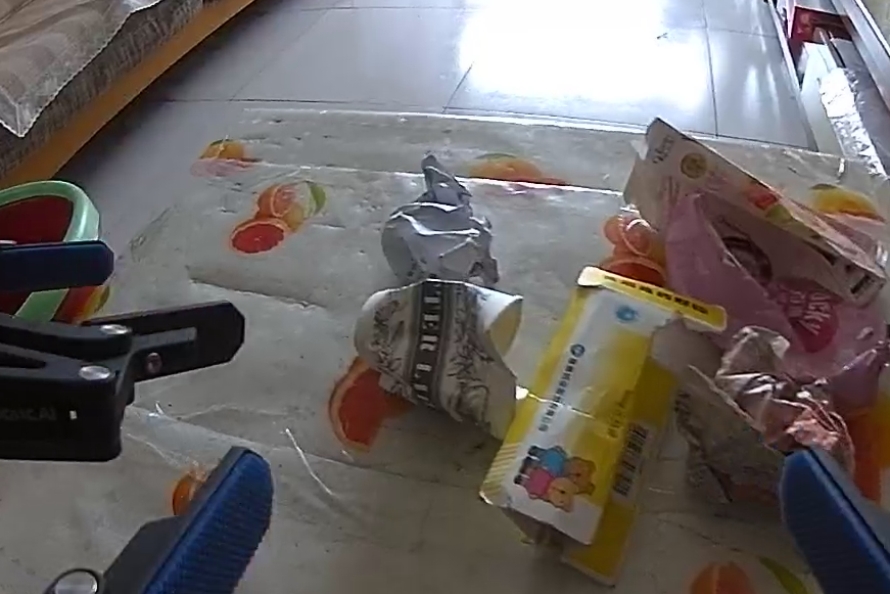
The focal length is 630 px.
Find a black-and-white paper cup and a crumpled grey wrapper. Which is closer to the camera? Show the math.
Black-and-white paper cup: pixel (436, 364), depth ≈ 27.1 cm
Crumpled grey wrapper: pixel (438, 236), depth ≈ 31.7 cm
Depths: 27.1 < 31.7
Answer: black-and-white paper cup
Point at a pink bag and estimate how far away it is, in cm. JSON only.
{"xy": [779, 287], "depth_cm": 32.5}
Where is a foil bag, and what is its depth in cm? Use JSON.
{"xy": [758, 420], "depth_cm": 22.9}
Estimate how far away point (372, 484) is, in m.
0.27
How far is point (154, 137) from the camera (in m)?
1.33
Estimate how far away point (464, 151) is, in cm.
45.3
